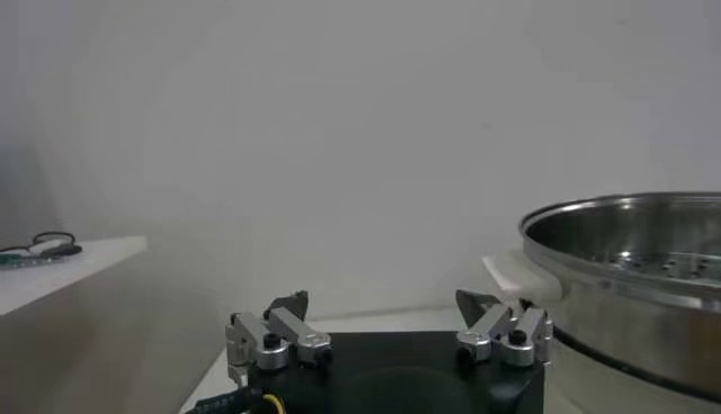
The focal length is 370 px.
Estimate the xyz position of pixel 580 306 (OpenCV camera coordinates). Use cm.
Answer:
(15.9, 7.1, 27.0)

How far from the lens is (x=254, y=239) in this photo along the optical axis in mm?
667

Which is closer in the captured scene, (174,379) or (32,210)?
(32,210)

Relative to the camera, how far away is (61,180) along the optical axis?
0.65 metres

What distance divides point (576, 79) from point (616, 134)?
119 mm

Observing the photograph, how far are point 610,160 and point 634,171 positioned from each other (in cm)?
4.9

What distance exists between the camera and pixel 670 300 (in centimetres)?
21.7

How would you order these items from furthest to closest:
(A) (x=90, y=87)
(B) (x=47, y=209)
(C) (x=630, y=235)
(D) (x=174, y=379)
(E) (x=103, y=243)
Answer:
(D) (x=174, y=379), (B) (x=47, y=209), (A) (x=90, y=87), (E) (x=103, y=243), (C) (x=630, y=235)

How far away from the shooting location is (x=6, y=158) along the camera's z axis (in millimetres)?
637

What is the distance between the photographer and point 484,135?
24.61 inches

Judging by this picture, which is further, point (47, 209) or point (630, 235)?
point (47, 209)

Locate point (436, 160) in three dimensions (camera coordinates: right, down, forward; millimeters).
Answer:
(124, -86, 635)

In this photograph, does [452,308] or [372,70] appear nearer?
[372,70]

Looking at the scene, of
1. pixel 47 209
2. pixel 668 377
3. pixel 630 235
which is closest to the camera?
pixel 668 377

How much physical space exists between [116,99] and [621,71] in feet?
2.75

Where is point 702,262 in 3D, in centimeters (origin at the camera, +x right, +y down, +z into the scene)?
(37.0, 5.7, 40.0)

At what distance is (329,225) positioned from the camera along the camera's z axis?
0.66m

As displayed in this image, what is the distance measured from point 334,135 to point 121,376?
0.64 meters

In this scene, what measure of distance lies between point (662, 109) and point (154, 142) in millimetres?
860

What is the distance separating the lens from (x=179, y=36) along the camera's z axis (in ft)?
1.95

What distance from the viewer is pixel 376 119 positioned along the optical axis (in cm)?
62.1

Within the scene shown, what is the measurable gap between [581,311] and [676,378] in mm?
62

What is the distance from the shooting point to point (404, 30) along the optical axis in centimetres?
59.3
